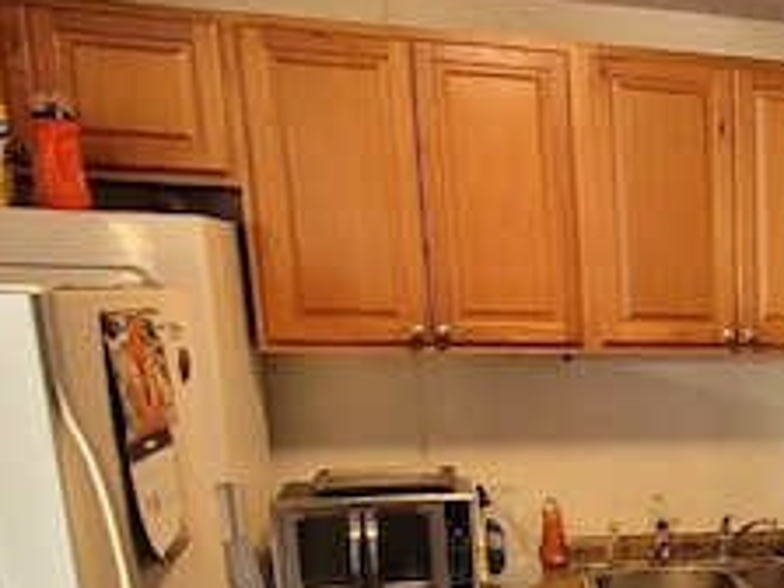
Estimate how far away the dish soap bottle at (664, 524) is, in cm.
247.5
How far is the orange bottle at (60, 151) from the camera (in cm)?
168.4
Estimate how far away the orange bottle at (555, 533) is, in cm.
242.0
